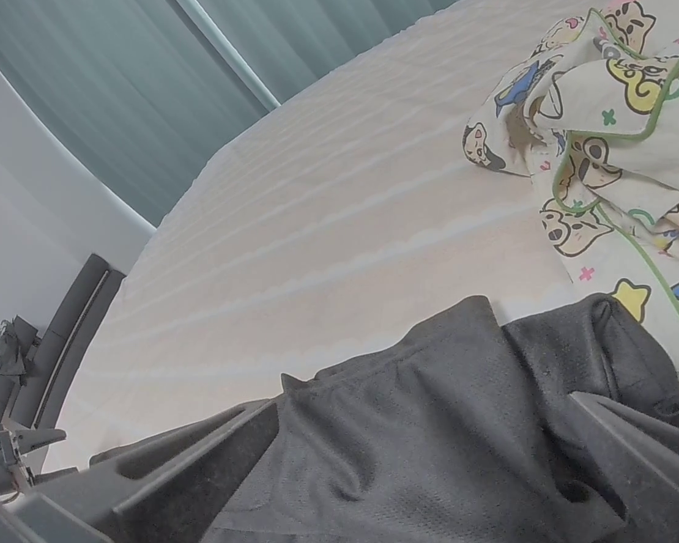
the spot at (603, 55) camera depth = 10.2 centimeters
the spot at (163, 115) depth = 163.3 centimeters
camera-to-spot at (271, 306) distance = 31.3 centimeters
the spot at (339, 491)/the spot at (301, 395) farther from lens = the spot at (301, 395)
